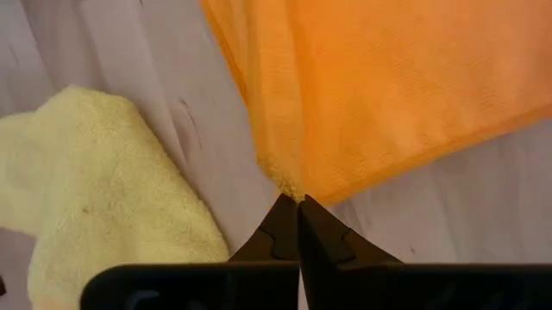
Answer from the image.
Question: Can you tell if the surface at 539,125 is more than 7cm away from the camera? Answer yes or no.
Answer: Yes.

Question: Does the surface at 471,112 sit beyond the 6cm mark from the camera? Answer yes or no.
Answer: Yes.

Question: what is distance of the surface at 517,185 to the camera
Tell me briefly.
Answer: 14.0cm, roughly.

Question: How much farther away does the surface at 191,106 sit than the surface at 429,190? Tell me briefly.
Answer: Looks like 3.1cm.

Question: Estimate the distance from the camera to the surface at 487,123. Tell me briefly.
Answer: It's roughly 13.8cm from the lens.

Question: Is the surface at 254,259 more distant from the camera than 2.7cm? Answer yes or no.
Answer: Yes.

Question: What's the distance between the surface at 487,123 and the surface at 254,259? Tell me briefly.
Answer: Roughly 14.0cm.

